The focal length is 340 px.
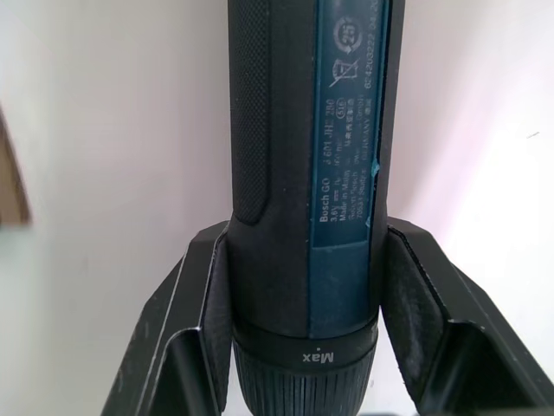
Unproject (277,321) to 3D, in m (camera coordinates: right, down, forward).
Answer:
(0.000, 0.026, 0.075)

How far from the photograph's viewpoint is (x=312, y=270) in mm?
70

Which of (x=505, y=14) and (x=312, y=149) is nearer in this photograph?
(x=312, y=149)

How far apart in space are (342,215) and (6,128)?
0.320ft

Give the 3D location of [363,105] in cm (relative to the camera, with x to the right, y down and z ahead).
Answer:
(1.6, -1.9, 6.4)

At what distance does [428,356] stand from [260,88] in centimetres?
6.0

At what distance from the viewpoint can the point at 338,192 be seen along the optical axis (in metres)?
0.066

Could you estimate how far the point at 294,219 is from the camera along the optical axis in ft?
0.221

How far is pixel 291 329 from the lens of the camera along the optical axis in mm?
75

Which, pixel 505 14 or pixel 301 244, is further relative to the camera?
pixel 505 14

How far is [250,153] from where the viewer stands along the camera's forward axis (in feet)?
0.226

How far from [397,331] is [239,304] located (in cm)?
3.7

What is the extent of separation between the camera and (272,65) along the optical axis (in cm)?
6.2

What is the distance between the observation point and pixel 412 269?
0.068 meters

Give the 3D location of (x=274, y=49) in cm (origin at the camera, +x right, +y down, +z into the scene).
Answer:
(0.0, -2.8, 6.1)

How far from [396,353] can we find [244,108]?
0.065 meters

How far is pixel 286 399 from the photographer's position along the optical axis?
0.082m

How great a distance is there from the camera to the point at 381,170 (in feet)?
0.227

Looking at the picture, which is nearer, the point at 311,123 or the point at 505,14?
the point at 311,123

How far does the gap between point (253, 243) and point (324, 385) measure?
38mm

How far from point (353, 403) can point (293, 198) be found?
5.9 centimetres
